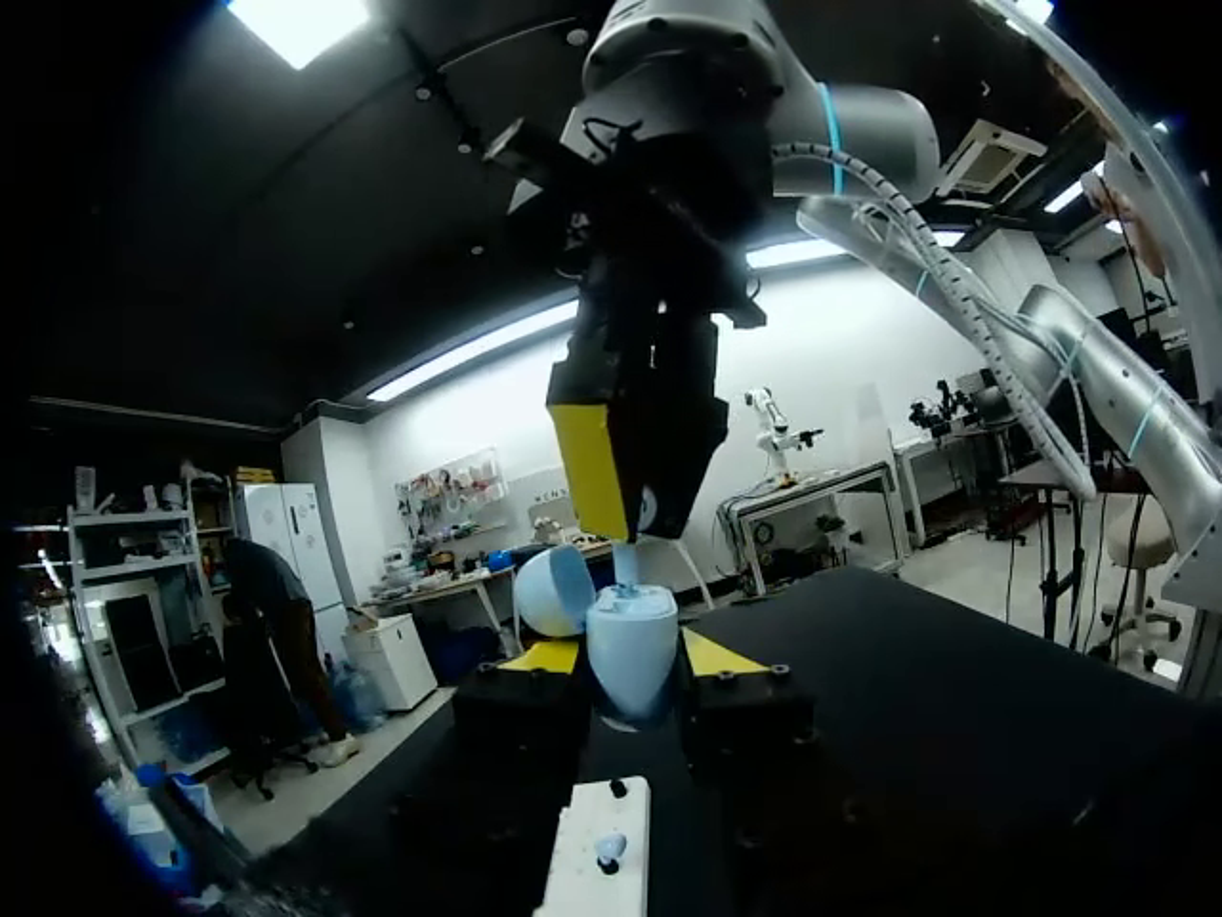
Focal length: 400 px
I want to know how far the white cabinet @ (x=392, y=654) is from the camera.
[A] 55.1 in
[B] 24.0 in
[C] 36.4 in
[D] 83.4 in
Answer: [D] 83.4 in
